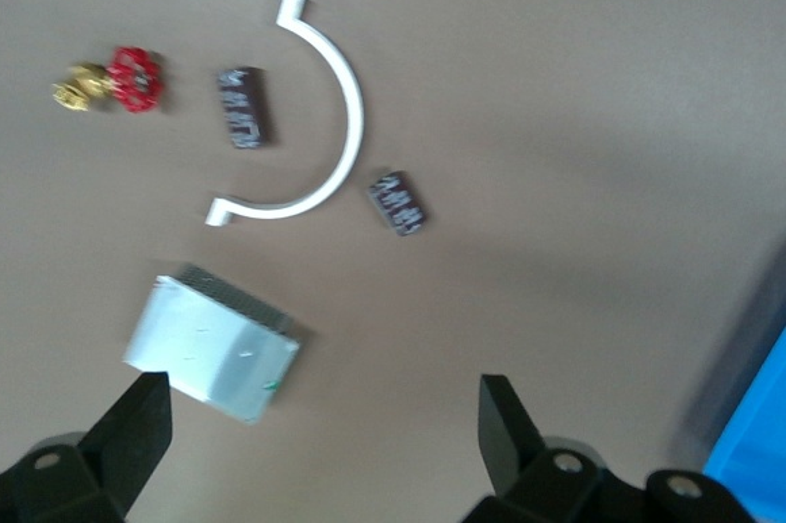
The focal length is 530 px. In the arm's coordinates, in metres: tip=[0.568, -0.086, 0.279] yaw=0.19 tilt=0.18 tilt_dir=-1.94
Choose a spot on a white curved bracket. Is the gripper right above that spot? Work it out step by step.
White curved bracket: pixel (225, 206)
Spot straight below the gripper: (376, 204)
Offset right in the picture ≈ -0.125 m
Offset up in the picture ≈ -0.003 m
Picture right, in the arm's axes = (cos(yaw), sin(yaw)) = (cos(0.19), sin(0.19)) = (0.982, 0.189)
Picture up, in the arm's axes = (-sin(yaw), cos(yaw)) = (-0.189, 0.982)
Move = offset right × picture right + offset up × picture up = -0.125 × (0.982, 0.189) + (-0.003) × (-0.189, 0.982) = (-0.122, -0.027) m
New position = tip + move = (0.568, -0.086) + (-0.122, -0.027) = (0.446, -0.113) m
Length of the move = √((-0.122)² + (-0.027)²) = 0.125 m
Lined up (within 0.02 m)? 0.125 ≥ 0.02, so no
